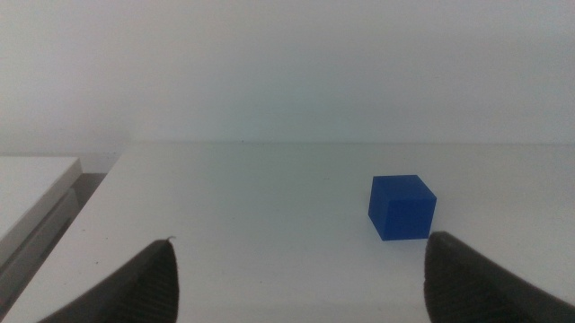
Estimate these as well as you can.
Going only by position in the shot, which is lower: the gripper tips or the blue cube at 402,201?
The gripper tips.
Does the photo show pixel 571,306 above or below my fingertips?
Below.
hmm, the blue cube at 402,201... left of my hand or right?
Right.
